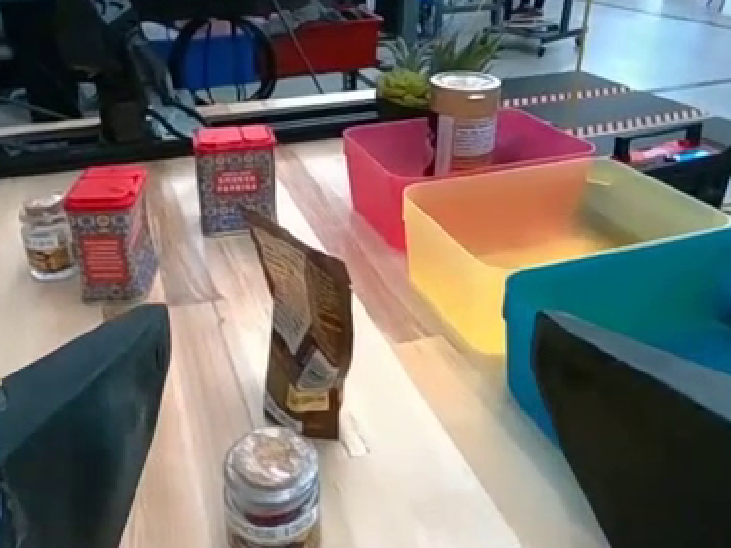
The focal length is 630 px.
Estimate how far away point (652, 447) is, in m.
0.076
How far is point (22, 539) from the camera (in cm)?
6.1
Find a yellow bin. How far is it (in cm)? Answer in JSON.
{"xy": [496, 223], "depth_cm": 51.0}
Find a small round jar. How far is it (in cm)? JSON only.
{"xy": [271, 457], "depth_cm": 25.3}
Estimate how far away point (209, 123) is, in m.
0.805
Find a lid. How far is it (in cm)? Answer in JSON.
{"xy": [106, 190], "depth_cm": 43.8}
